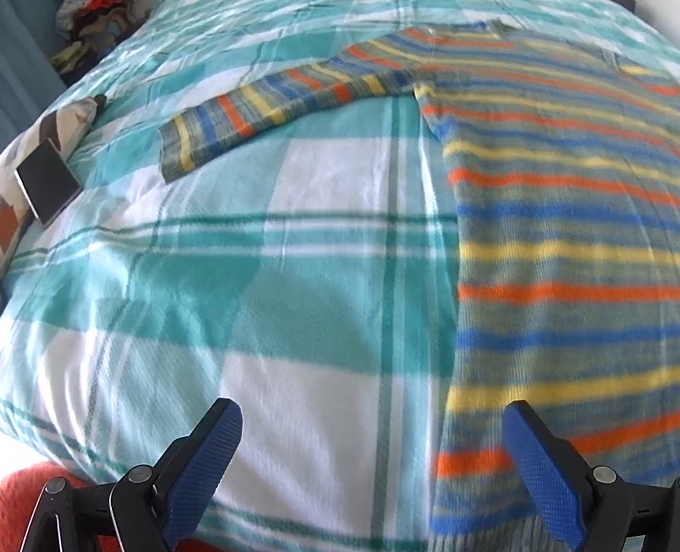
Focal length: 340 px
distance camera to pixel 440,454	11.6 centimetres
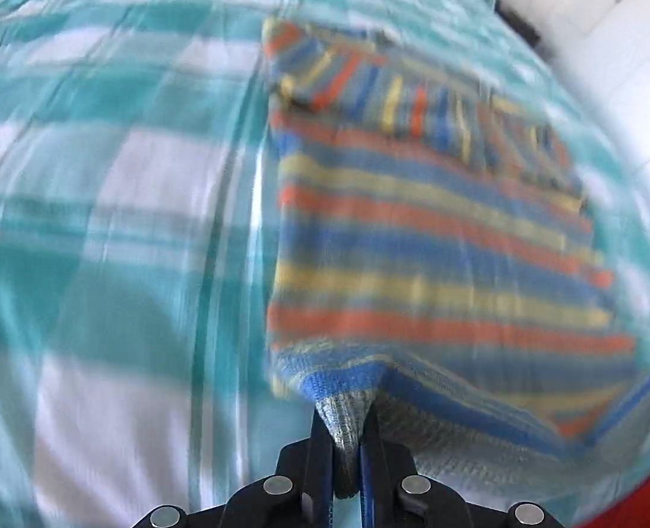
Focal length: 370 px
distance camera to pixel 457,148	31.9 centimetres
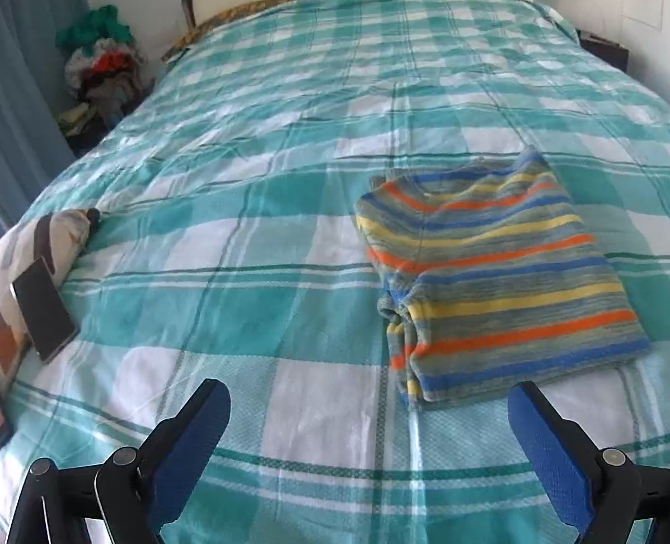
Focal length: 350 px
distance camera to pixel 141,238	40.3 centimetres
